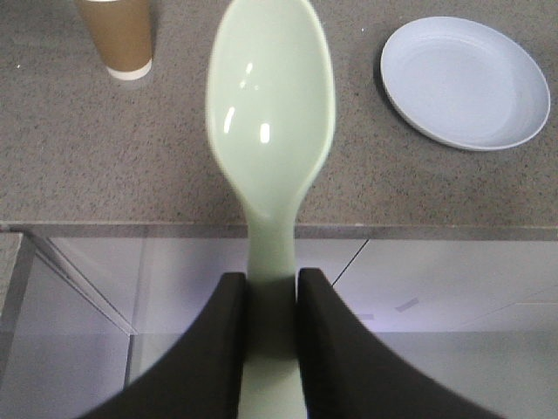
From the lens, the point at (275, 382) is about 110 mm away.
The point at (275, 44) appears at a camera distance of 154 mm.
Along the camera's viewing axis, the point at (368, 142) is 546 mm out.
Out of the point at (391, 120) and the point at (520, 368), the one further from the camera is the point at (520, 368).
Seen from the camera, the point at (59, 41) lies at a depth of 584 mm.
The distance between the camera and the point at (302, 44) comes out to 138 mm.
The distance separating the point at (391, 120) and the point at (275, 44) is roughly 442 mm.
